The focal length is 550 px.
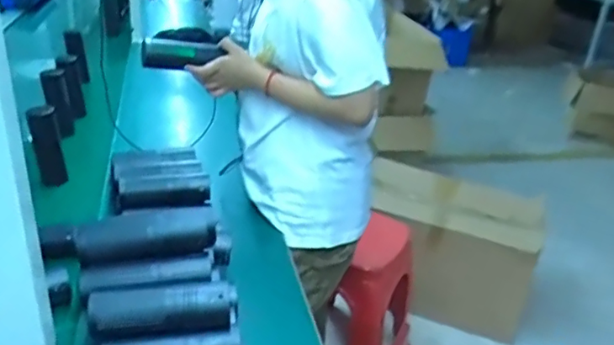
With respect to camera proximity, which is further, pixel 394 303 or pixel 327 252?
pixel 394 303

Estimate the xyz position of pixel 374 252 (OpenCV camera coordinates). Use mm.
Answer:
(220, 258, 1783)

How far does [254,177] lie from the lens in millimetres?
1137

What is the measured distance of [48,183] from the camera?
1.18 metres

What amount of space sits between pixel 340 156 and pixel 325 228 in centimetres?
14.5

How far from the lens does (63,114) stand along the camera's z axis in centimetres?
136.8

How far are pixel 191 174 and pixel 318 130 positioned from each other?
25.6cm

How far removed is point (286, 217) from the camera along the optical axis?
107.9 centimetres

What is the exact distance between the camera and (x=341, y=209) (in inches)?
42.63

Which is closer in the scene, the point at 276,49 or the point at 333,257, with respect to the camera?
the point at 276,49

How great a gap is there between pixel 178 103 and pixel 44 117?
54.67 inches

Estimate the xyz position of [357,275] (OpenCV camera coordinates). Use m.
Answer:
(0.134, 0.276, 1.472)

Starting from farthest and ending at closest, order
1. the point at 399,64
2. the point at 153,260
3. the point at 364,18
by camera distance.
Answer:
1. the point at 399,64
2. the point at 364,18
3. the point at 153,260

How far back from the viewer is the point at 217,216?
41.44 inches

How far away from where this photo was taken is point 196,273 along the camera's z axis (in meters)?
0.70

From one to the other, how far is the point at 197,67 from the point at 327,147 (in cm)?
28.9

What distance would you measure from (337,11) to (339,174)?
1.005 ft

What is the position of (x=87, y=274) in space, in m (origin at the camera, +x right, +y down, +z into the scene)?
(-0.278, 0.129, 0.694)

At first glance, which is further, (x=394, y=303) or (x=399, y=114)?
(x=399, y=114)

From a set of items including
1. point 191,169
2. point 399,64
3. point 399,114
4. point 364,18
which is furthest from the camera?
point 399,114

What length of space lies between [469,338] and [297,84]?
1.30m

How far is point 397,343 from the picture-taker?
1786mm

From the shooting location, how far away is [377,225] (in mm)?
1739
